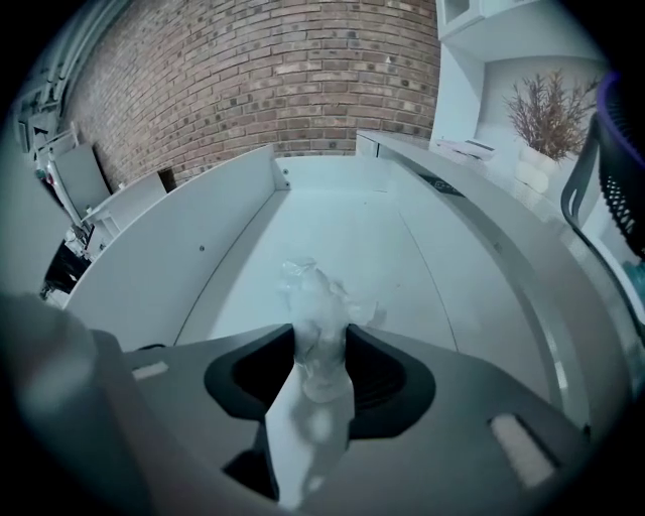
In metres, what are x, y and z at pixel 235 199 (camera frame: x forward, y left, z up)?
(0.216, 0.139, 0.090)

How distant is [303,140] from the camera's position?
713 mm

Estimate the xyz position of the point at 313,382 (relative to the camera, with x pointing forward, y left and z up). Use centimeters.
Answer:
(9.5, 0.6, -9.7)

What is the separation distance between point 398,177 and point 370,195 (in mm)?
79

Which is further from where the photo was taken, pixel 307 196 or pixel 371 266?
pixel 307 196

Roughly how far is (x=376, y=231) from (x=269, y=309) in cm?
19.0

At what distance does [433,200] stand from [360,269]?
0.12 meters

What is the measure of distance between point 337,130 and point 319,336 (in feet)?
3.00

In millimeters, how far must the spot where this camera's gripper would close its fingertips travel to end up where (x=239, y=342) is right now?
54

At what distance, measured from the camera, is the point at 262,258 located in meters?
0.20

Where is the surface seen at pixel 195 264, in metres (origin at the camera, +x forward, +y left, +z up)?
(0.148, 0.150, -0.011)

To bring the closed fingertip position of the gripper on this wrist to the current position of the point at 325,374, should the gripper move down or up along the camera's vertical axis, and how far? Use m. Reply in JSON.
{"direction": "down", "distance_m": 0.035}

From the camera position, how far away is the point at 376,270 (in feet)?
0.59

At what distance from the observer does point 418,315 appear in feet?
0.44

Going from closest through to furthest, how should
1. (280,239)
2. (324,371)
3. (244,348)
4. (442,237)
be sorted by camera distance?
1. (244,348)
2. (324,371)
3. (442,237)
4. (280,239)

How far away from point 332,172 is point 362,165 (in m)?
0.07

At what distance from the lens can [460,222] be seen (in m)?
0.11

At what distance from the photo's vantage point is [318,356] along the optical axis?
9.5 cm

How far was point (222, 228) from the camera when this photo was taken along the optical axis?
19.3 centimetres

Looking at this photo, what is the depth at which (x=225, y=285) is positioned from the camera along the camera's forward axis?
169mm

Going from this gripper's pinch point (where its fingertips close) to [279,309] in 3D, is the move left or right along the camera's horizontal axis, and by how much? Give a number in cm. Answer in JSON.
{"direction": "left", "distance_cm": 3.7}

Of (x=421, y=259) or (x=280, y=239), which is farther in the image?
(x=280, y=239)

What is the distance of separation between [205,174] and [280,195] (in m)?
0.21

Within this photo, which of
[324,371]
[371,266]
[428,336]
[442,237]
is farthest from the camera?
[371,266]

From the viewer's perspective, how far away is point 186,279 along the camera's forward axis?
136mm

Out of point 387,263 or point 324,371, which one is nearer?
point 324,371

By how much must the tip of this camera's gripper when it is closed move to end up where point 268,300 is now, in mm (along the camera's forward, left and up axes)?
(49, 51, 4)
